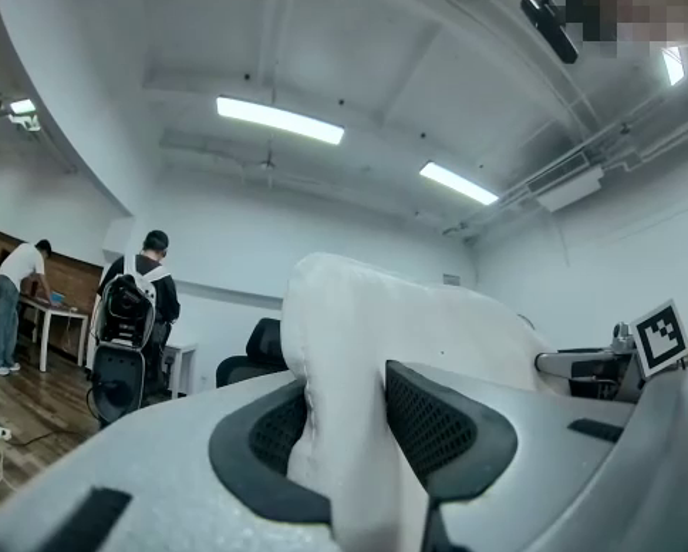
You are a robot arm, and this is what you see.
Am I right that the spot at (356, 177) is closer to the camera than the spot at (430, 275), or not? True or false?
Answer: true
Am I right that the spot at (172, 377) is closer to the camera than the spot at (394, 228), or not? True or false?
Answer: true
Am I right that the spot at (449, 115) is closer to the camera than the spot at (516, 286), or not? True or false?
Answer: true
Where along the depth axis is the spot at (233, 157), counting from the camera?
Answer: around 7.9 ft
